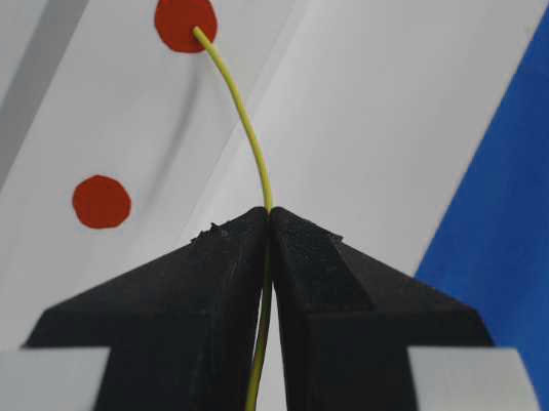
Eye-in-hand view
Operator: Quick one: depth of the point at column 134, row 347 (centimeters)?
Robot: 7.0 cm
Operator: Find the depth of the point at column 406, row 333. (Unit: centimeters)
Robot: 7.4 cm
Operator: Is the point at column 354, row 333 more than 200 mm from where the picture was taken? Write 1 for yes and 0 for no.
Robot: 0
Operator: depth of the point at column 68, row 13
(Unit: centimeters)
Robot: 19.1 cm
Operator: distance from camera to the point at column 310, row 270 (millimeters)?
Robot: 103 mm
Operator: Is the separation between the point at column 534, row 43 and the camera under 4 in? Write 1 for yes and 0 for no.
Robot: 0
